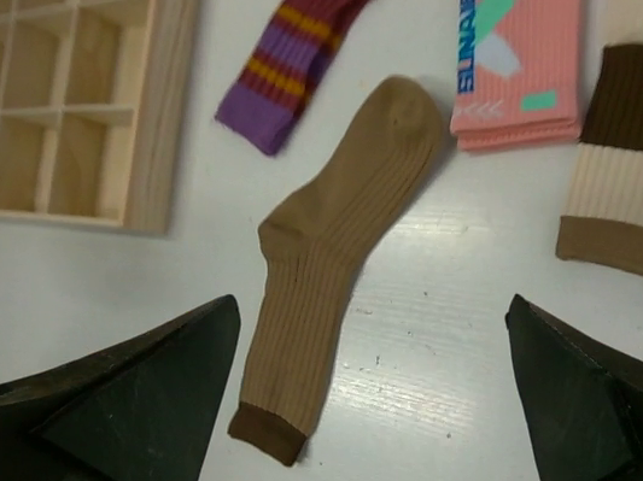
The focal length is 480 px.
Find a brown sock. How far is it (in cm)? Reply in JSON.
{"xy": [319, 238], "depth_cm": 38.2}
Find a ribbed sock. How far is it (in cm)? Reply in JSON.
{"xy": [262, 107], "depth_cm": 40.8}
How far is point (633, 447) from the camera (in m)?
0.072
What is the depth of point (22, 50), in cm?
52.8
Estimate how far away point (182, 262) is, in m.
0.450
